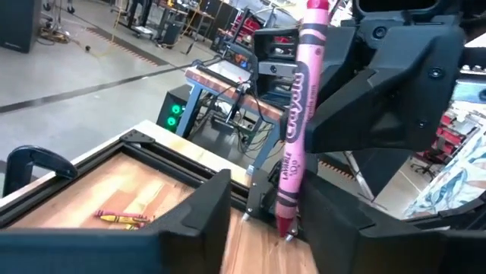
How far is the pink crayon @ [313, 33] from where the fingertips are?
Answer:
About 2.5 inches
